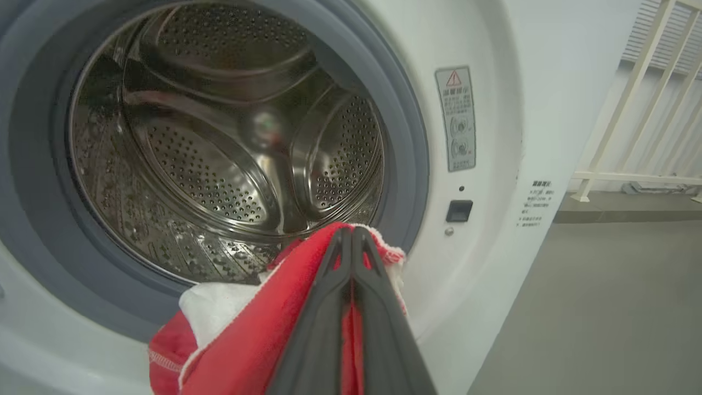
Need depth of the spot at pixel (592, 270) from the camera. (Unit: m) Somewhere near 1.01 m.
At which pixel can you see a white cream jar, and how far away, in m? I can't find the white cream jar in this picture.
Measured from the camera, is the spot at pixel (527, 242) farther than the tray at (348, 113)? I can't tell, because I don't see any tray.
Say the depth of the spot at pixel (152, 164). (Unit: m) Somewhere near 0.52 m.
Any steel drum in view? yes
